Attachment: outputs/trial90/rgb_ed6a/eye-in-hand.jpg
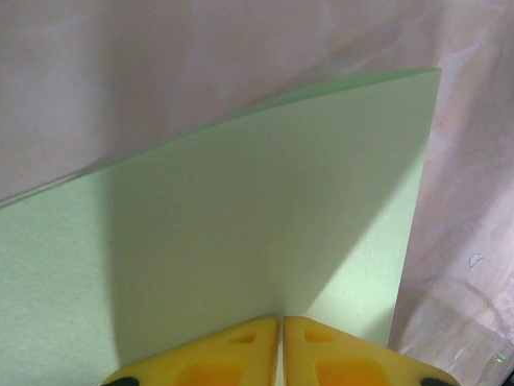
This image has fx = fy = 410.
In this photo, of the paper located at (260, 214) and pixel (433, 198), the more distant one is pixel (433, 198).
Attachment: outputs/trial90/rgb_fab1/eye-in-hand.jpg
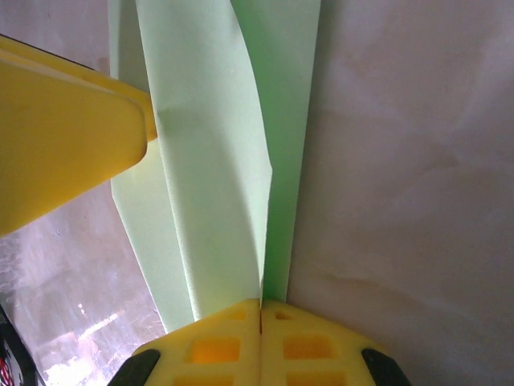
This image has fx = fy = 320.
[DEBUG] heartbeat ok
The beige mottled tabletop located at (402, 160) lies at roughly six centimetres from the camera.
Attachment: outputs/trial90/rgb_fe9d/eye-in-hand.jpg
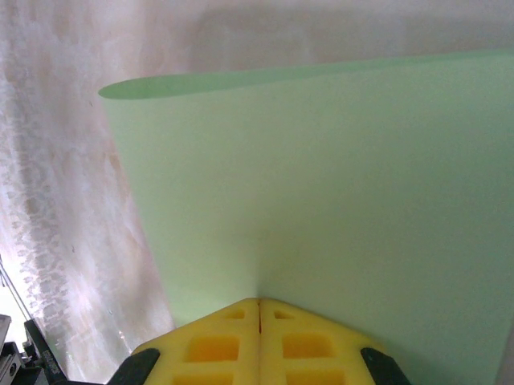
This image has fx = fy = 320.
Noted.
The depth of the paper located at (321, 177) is seven centimetres.
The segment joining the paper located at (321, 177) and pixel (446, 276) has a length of three centimetres.
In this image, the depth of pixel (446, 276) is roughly six centimetres.
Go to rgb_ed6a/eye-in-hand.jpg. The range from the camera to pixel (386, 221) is ten centimetres.
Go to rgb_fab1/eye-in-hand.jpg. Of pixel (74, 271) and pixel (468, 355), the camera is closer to pixel (468, 355).
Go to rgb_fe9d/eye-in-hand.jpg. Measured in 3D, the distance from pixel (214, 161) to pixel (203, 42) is three centimetres.
